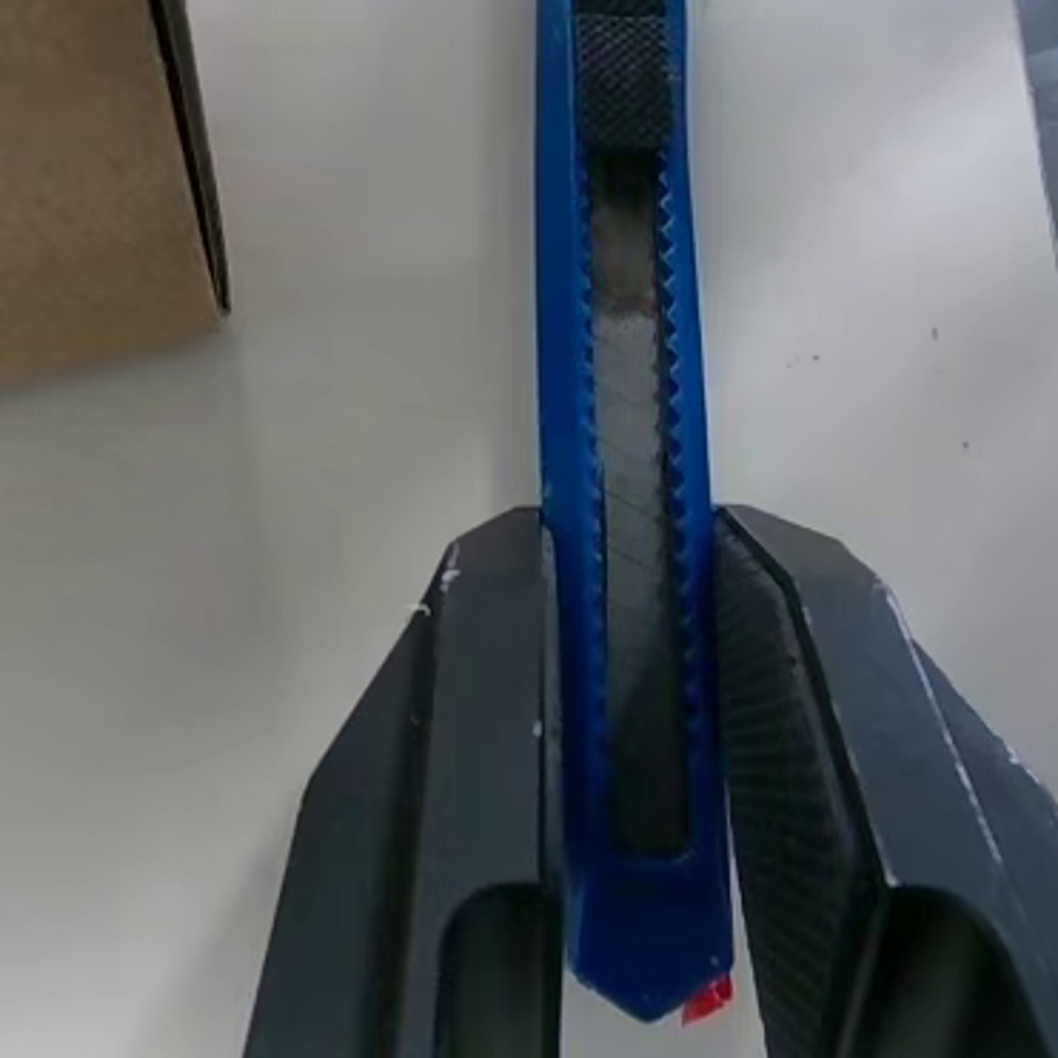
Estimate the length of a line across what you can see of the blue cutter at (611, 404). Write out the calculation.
True size ≈ 1.5 cm
Edges: (540, 408), (703, 400)
Size in the image = √((703 - 540)² + (408 - 400)²) = 163 px
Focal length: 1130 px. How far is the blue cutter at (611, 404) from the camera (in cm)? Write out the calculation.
Distance from the camera = focal length × true size / size in the image = 1130 × 1.5 / 163 = 10.4 cm
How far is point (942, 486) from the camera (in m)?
0.12
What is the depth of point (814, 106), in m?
0.13
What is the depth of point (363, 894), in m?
0.06
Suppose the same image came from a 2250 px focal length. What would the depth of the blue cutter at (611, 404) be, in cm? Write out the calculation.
Distance from the camera = focal length × true size / size in the image = 2250 × 1.5 / 163 = 20.7 cm
